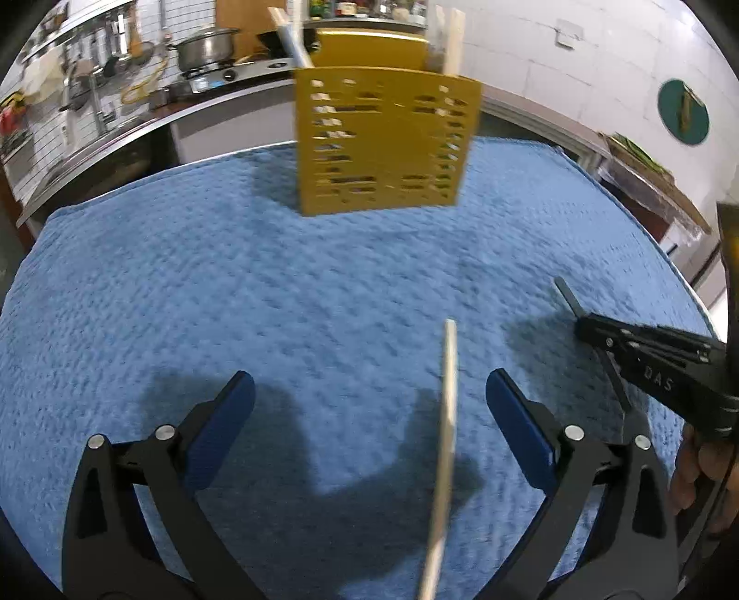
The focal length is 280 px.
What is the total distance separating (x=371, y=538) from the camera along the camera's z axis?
3.80 inches

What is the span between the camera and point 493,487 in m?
0.113

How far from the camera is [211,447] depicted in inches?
2.74

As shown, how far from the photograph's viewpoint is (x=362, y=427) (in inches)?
5.26

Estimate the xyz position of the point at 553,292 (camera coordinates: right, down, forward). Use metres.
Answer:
(0.153, -0.001, 0.203)

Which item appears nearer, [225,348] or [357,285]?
[225,348]

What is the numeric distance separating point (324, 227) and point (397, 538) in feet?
0.732

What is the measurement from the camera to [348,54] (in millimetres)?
192

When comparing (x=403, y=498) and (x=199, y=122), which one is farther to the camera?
(x=199, y=122)

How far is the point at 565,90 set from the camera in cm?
91.3

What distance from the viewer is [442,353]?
0.163m

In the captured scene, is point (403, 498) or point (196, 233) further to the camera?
point (196, 233)

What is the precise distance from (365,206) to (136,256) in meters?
0.223

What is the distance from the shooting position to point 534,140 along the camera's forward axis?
2.720 feet

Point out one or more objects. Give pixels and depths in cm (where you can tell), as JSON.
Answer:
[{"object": "steel pot", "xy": [206, 46]}, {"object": "yellow slotted utensil holder", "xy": [384, 139], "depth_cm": 20.2}, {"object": "pale wooden chopstick", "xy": [446, 439], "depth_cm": 12.9}, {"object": "blue towel", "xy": [259, 286], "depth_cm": 18.6}]

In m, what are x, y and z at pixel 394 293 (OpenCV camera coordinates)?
(0.017, 0.000, 0.191)

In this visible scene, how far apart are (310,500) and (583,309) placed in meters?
0.241

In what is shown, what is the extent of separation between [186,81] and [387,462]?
1.163 metres
